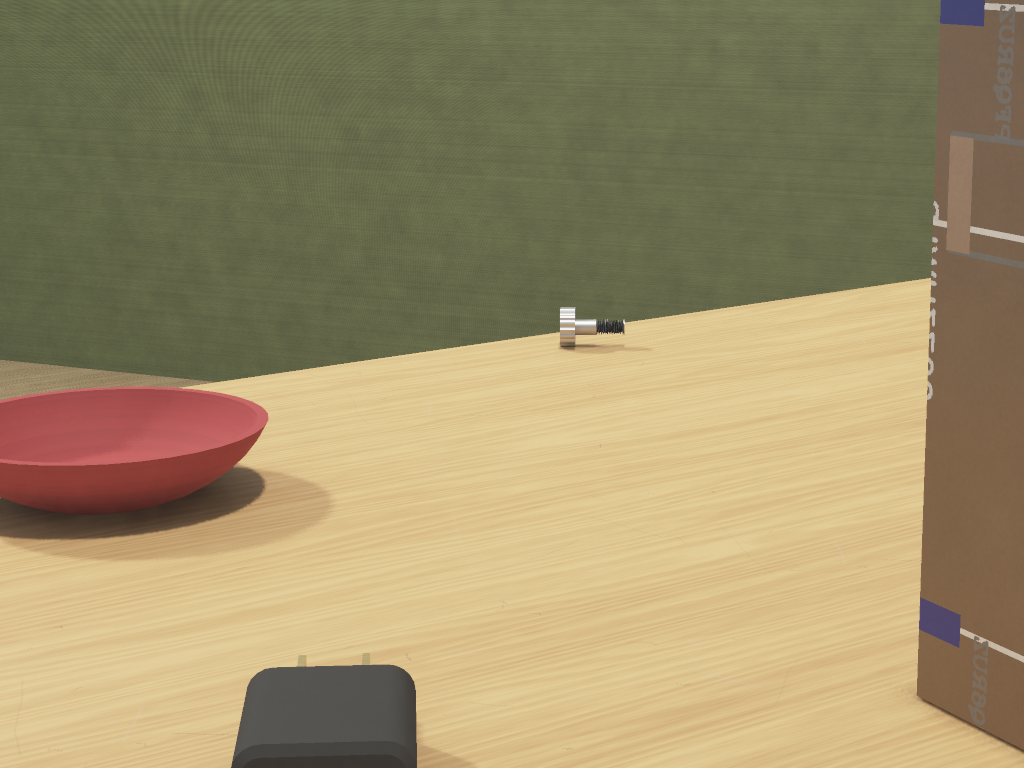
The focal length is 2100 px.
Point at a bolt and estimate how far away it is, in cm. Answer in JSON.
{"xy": [584, 327], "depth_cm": 76.3}
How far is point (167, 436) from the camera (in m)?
0.606
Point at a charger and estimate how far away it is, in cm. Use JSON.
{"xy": [328, 718], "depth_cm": 37.2}
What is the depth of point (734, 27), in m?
4.107
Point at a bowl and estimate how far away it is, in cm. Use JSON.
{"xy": [120, 437], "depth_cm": 60.8}
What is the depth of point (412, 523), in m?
0.547
